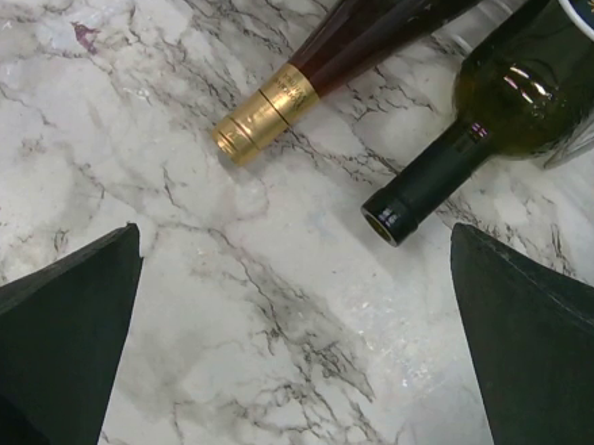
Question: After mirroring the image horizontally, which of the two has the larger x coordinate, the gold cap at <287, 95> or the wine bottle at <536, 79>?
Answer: the gold cap

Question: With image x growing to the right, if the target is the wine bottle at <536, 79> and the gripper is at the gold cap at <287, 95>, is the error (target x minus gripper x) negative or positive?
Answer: positive

